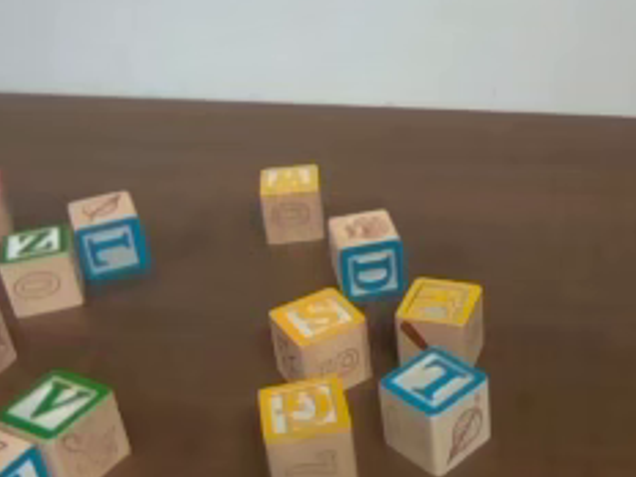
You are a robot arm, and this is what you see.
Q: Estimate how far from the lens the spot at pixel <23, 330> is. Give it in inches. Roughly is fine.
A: Its depth is about 18 in.
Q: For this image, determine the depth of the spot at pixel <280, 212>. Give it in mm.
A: Its depth is about 484 mm.
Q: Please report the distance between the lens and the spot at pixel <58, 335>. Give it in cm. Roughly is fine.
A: 45 cm.
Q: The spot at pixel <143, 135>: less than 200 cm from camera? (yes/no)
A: Yes.
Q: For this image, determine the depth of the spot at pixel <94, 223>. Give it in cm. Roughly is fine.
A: Roughly 47 cm from the viewpoint.
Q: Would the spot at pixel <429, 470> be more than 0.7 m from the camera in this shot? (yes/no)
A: No.
